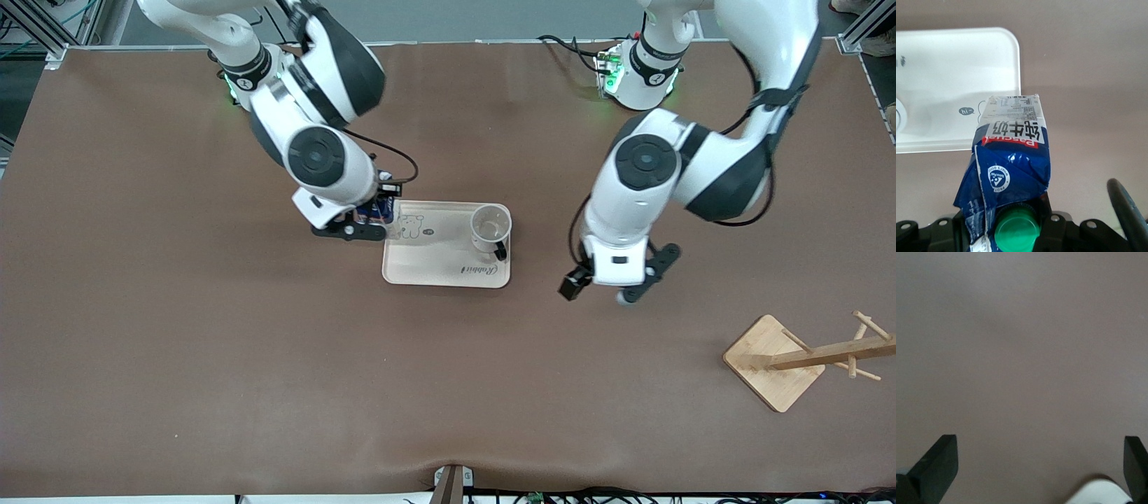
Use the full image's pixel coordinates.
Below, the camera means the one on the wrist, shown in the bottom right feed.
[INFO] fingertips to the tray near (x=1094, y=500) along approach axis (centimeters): 22.2
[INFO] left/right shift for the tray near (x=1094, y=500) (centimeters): right 6.1
